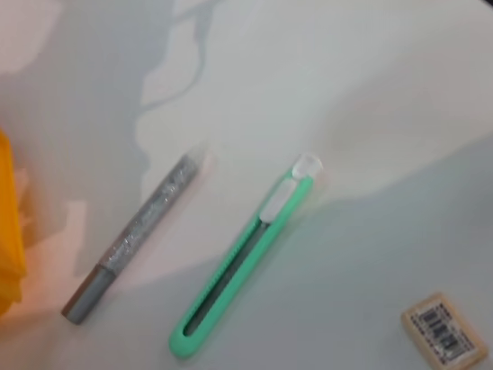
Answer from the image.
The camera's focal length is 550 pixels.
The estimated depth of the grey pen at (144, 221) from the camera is 12.2 in.
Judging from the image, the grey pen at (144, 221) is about 4.9 in long.
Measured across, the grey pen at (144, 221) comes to 0.5 in.
